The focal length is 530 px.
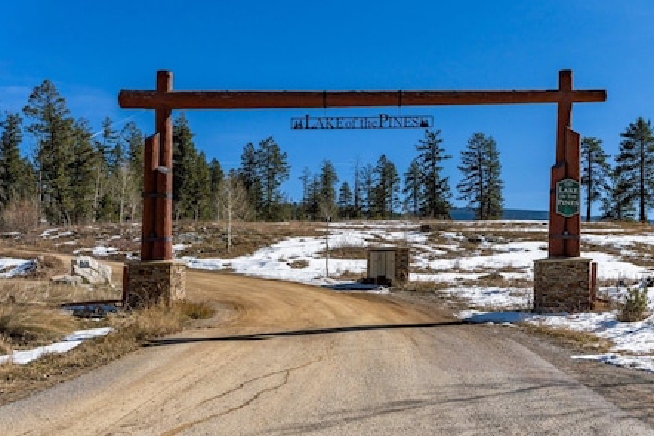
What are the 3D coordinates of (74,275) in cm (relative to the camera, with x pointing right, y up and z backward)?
(-899, -208, -1910)

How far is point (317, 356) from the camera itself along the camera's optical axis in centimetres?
818

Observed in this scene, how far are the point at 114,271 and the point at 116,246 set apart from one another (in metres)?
15.2

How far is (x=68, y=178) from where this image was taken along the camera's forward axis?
202ft

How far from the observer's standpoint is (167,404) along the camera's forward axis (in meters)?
5.74

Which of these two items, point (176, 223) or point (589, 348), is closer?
point (589, 348)

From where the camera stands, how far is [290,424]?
4.95 meters

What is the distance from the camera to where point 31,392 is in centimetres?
634

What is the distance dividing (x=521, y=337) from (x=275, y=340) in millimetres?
4658

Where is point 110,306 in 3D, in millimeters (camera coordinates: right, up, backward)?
(-5218, -2151, -12855)

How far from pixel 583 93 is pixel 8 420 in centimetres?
1316

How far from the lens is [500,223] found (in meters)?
52.4

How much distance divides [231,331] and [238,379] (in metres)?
3.83

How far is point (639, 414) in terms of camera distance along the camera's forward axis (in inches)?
200

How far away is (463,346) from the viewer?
890cm

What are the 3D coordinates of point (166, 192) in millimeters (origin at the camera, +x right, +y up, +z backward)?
(-3920, 606, -13077)

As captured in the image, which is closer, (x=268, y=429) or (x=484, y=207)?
(x=268, y=429)

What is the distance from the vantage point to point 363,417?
16.9 ft

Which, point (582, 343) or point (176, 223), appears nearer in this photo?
point (582, 343)

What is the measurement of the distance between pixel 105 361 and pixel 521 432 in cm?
602

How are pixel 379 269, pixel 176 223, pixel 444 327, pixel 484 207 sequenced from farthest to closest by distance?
pixel 484 207, pixel 176 223, pixel 379 269, pixel 444 327

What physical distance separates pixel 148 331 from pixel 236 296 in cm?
669

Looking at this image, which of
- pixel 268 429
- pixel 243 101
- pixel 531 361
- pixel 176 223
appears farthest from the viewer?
pixel 176 223
